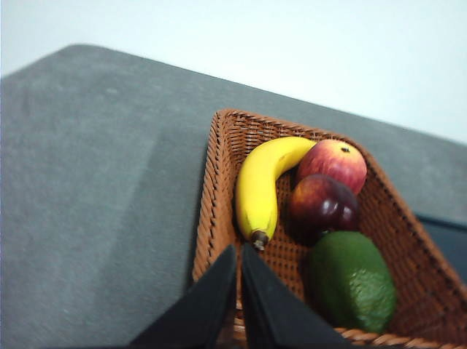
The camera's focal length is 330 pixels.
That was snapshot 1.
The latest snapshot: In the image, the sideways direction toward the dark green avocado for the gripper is right.
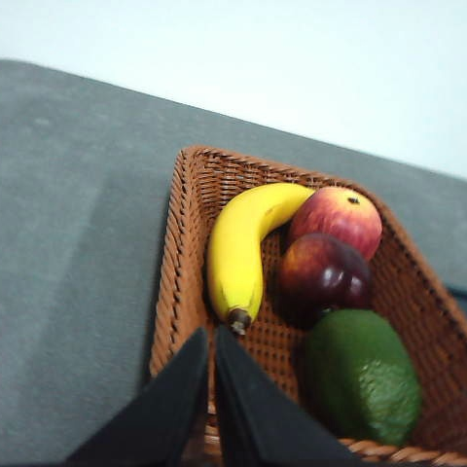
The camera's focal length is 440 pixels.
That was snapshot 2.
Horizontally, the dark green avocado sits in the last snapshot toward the right.
